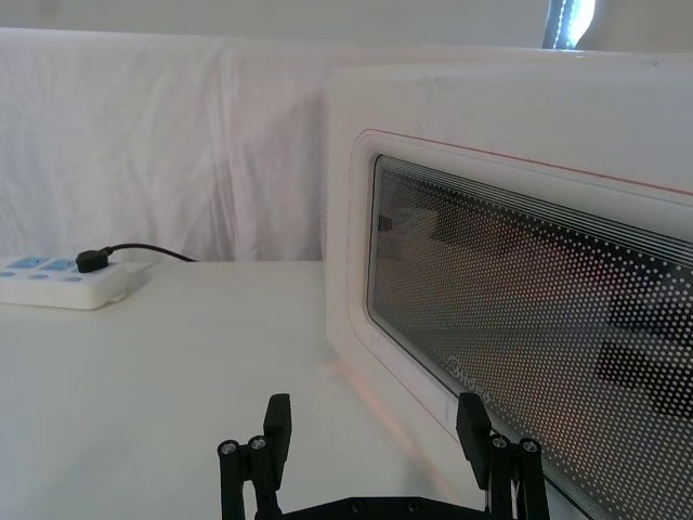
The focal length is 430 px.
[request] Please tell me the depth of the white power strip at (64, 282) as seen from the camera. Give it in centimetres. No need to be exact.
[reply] I'd estimate 47 cm.
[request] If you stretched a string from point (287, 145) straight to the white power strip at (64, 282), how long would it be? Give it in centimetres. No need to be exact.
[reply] Straight line: 34 cm.
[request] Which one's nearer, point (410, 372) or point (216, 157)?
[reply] Point (410, 372), it seems.
